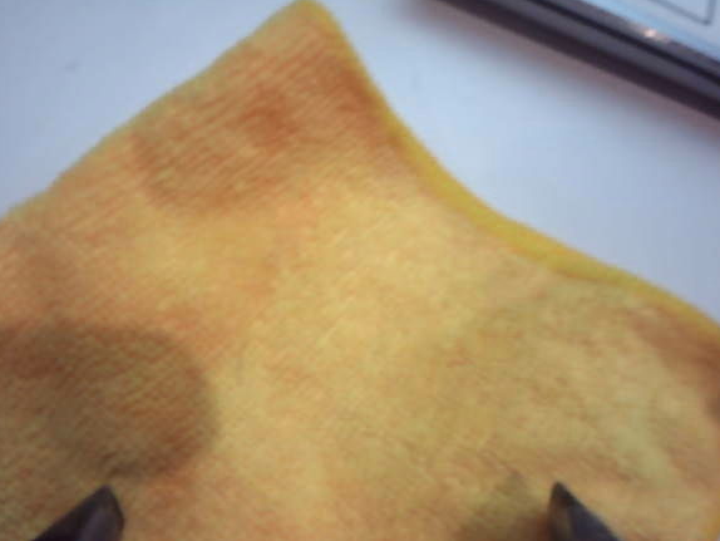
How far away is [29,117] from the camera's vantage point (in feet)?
0.466

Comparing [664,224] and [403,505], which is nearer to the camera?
[403,505]

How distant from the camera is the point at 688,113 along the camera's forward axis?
7.19 inches

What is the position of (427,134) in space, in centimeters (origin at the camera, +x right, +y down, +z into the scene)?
(1.9, -3.9, 16.2)

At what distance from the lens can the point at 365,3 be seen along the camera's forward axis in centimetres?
16.9

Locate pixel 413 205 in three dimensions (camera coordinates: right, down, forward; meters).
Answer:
(0.013, -0.016, 0.140)

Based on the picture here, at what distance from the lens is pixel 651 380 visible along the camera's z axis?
0.392 feet

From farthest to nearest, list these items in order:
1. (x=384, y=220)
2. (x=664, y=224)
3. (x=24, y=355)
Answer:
(x=664, y=224) → (x=384, y=220) → (x=24, y=355)

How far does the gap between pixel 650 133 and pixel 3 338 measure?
0.593ft

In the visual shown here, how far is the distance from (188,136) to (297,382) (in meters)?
0.057

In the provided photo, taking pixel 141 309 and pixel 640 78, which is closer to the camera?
pixel 141 309

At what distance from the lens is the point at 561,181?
16.7cm

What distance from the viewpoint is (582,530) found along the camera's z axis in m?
0.084

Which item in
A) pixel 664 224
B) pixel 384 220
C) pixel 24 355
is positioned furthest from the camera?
pixel 664 224

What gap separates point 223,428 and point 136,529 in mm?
22

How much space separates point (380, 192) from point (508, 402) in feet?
0.187

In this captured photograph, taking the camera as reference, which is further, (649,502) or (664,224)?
(664,224)

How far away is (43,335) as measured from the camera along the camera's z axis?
4.27 inches

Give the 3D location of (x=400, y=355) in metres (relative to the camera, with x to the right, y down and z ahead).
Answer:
(0.009, 0.019, 0.126)

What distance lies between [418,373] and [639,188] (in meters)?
0.099

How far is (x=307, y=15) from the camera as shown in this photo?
12.6cm

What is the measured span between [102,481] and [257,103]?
8.1cm

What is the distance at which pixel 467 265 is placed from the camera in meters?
0.136
